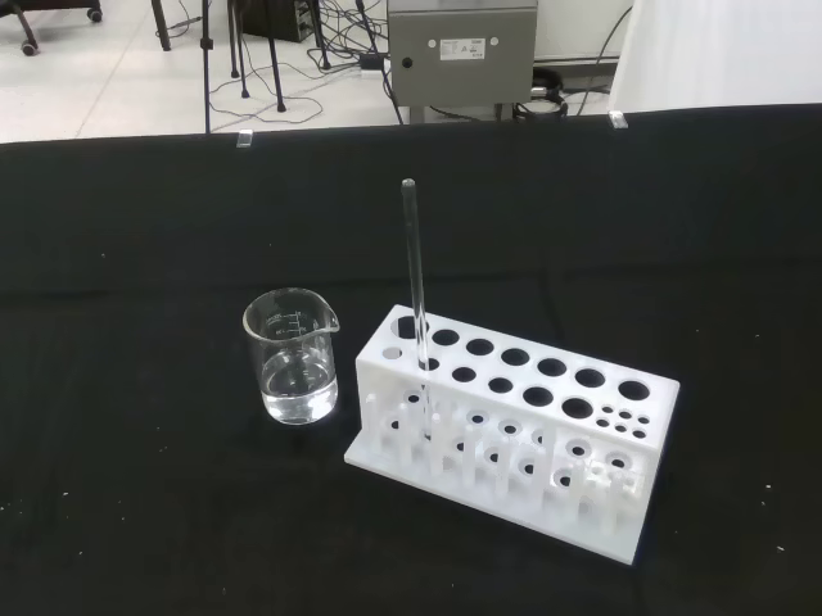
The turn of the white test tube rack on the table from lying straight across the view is 25 degrees.
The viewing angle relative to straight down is 50 degrees.
